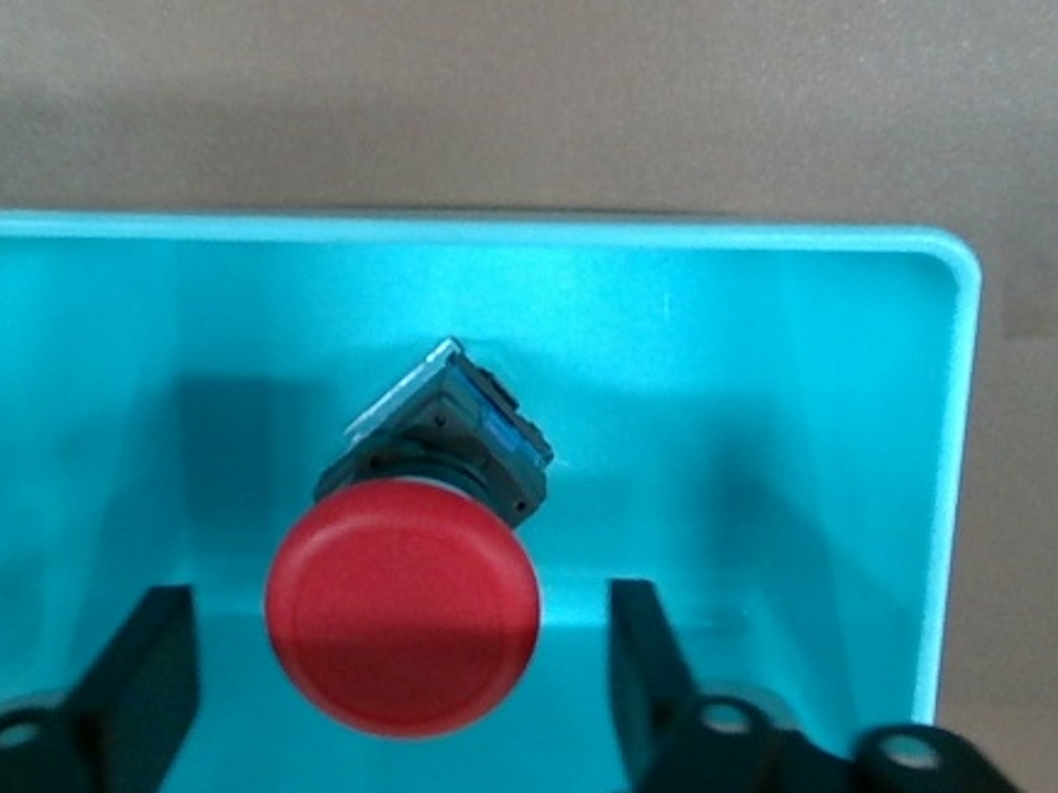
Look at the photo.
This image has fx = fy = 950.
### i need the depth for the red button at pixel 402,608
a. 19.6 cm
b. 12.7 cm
b

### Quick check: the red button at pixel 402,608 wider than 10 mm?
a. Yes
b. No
a

